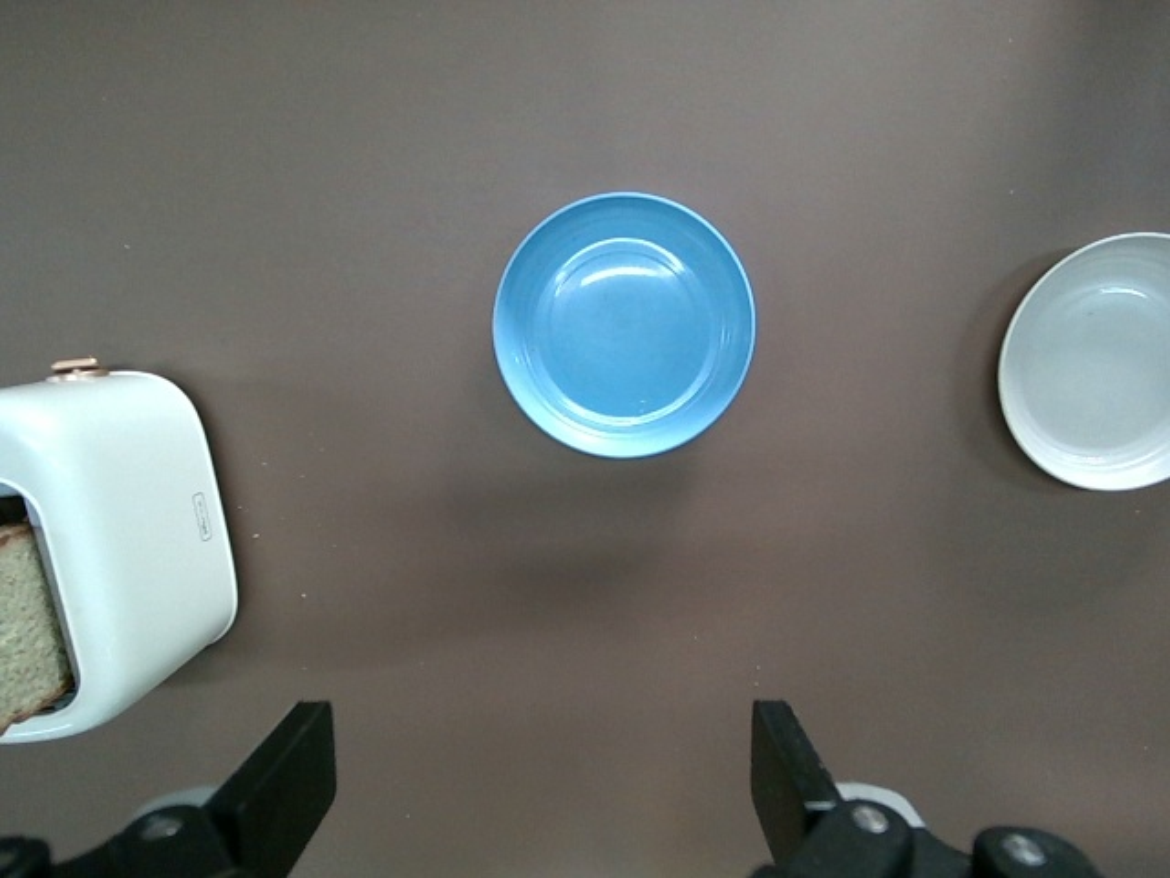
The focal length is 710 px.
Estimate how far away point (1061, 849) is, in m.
0.093
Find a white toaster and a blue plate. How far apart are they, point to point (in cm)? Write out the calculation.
White toaster: pixel (103, 449), depth: about 45.3 cm
Blue plate: pixel (624, 328), depth: about 55.5 cm
Difference in the image plane: about 35.3 cm
Depth difference = 55.5 - 45.3 = 10.2 cm
Distance = sqrt(difference in the image plane^2 + depth difference^2) = sqrt(35.3^2 + 10.2^2) = 36.7 cm
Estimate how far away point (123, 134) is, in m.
0.536
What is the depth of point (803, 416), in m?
0.571
